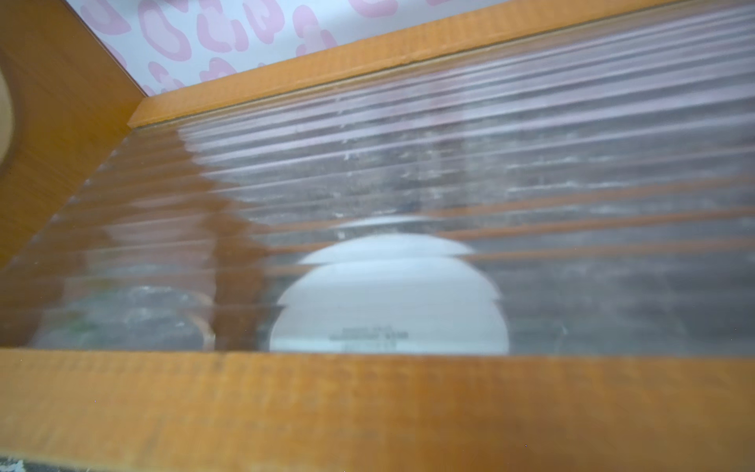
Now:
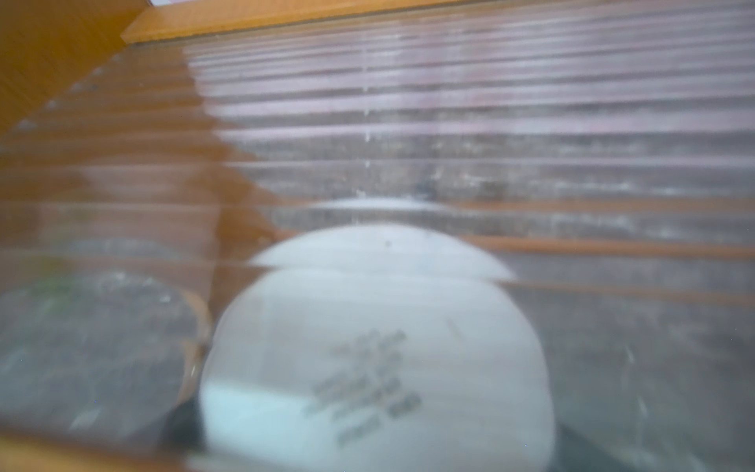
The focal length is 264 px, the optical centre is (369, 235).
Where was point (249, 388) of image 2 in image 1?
moved
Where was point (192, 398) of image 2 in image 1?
moved
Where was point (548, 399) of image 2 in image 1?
moved
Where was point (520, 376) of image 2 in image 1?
moved
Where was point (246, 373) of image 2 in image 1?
moved
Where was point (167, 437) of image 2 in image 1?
on the gripper
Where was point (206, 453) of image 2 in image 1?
moved
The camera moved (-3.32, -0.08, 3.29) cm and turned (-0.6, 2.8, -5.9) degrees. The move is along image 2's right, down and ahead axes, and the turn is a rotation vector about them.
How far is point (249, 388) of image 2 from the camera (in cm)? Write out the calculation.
Match in image 1: it moved, so can't triangulate
Estimated depth ≈ 9.2 cm
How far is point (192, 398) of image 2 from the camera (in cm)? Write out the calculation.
Match in image 1: it moved, so can't triangulate
Estimated depth ≈ 8.4 cm
